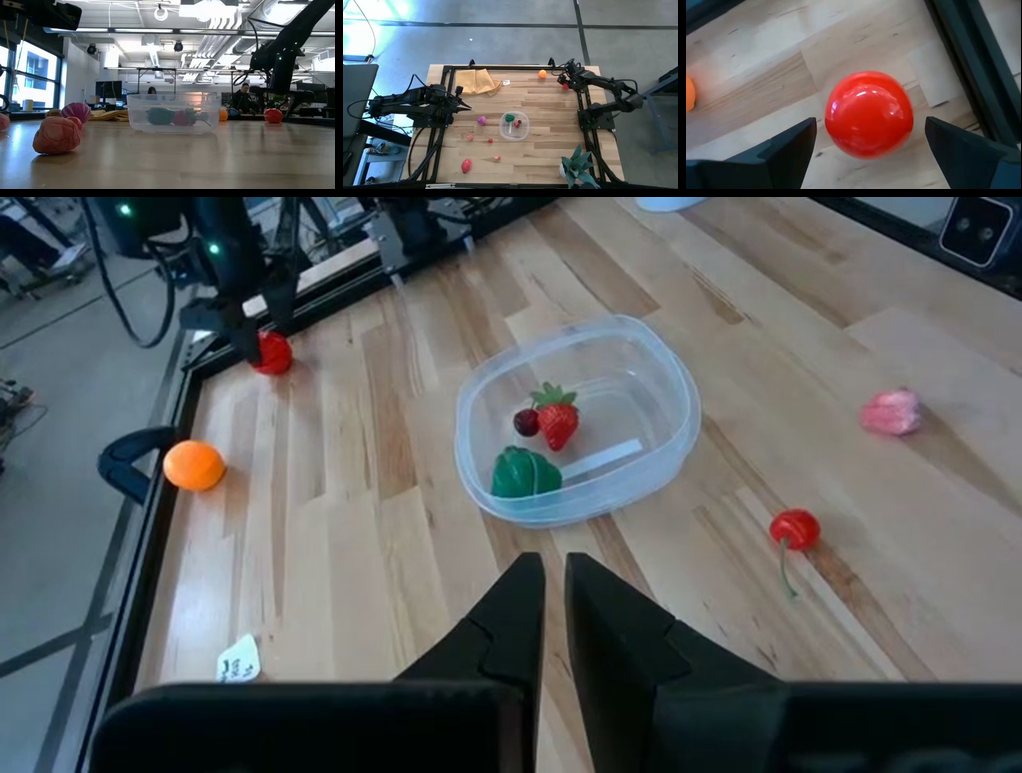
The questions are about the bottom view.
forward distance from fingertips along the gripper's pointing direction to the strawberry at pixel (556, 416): 28.8 cm
